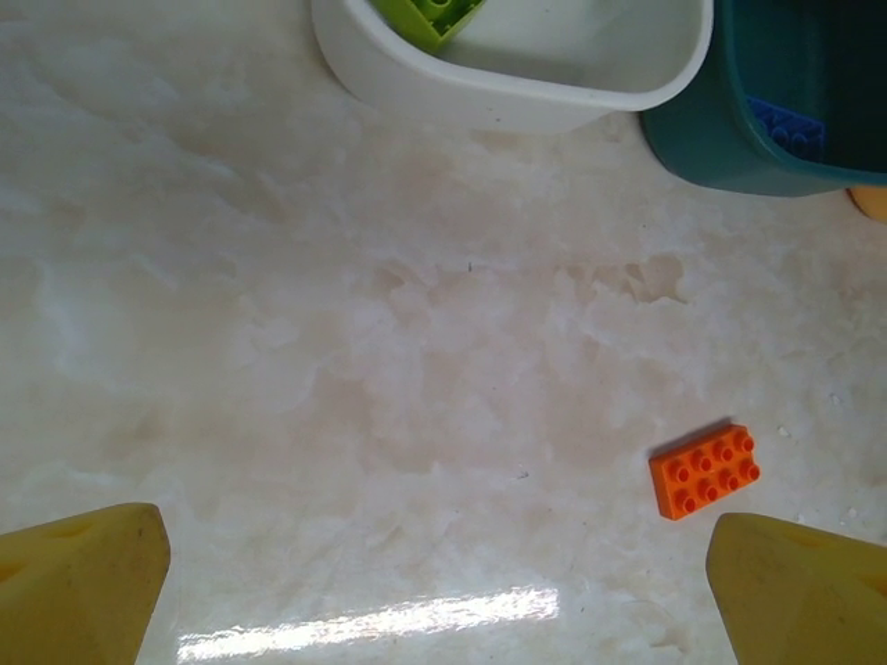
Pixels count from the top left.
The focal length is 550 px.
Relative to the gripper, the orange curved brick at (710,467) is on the right.
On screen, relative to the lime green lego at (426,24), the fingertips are lower.
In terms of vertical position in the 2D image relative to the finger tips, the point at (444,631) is further down.
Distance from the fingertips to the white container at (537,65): 24.3 cm.
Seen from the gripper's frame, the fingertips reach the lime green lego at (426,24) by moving 0.6 cm left, 9.0 cm up and 18.2 cm forward.
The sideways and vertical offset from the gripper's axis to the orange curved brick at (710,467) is 14.1 cm right and 11.3 cm down.
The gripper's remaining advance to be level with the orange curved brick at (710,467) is 15.5 cm.
